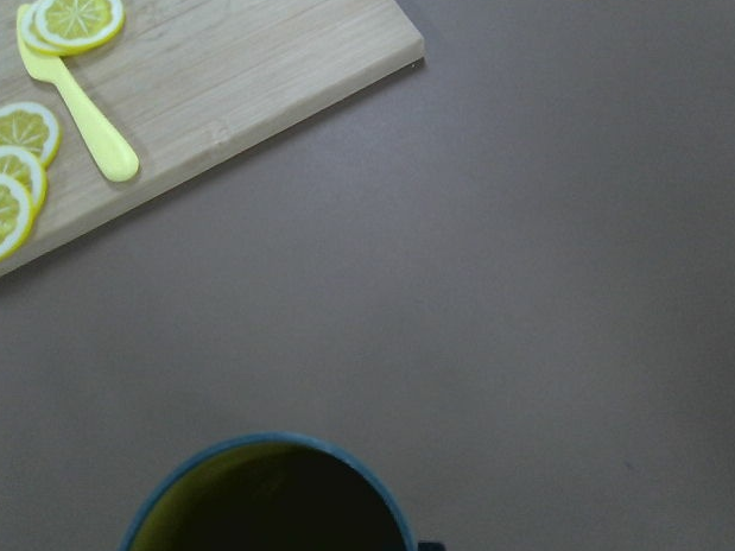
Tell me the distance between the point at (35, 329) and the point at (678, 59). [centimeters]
43.1
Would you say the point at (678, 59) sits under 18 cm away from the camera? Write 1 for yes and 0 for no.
0
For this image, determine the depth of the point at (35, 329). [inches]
12.7
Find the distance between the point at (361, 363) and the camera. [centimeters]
30.2
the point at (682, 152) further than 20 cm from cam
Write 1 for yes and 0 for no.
1
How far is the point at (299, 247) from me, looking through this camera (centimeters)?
32.7
